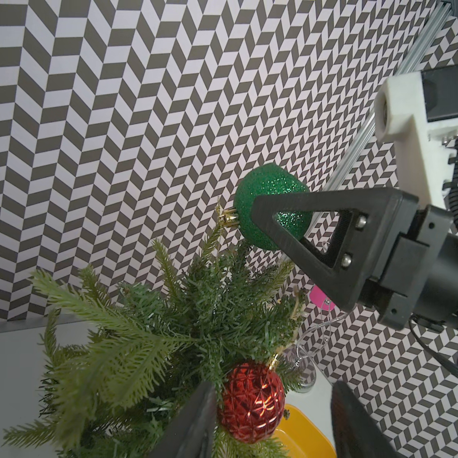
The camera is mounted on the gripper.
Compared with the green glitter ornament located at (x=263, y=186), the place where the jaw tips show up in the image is lower.
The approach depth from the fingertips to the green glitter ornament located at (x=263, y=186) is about 10.1 cm.
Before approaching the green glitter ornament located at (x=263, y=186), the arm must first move 0.4 cm to the right and 4.4 cm up.
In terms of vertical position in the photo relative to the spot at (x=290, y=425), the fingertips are further up.
